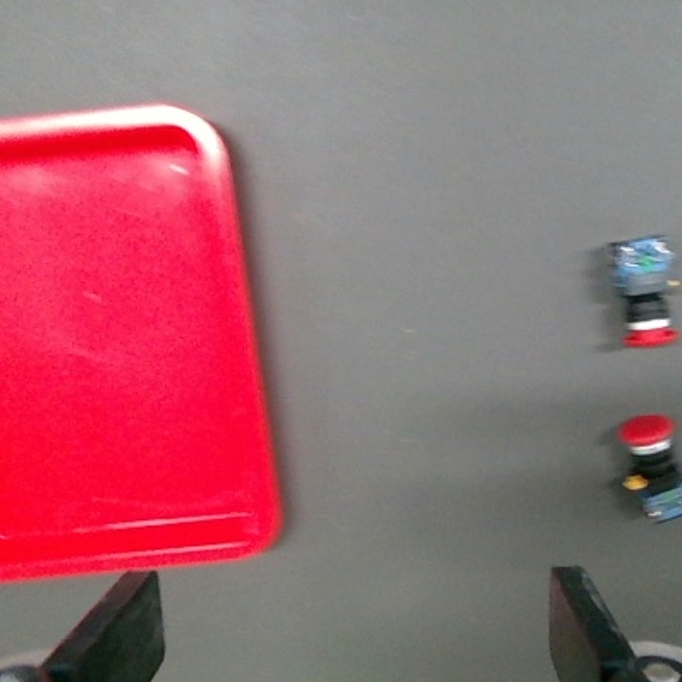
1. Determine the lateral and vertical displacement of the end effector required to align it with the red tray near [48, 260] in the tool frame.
left by 9.8in and up by 4.2in
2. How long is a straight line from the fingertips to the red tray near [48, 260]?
17.0in
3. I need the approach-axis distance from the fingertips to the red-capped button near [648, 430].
13.4in
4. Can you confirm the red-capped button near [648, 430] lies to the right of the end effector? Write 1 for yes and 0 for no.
1
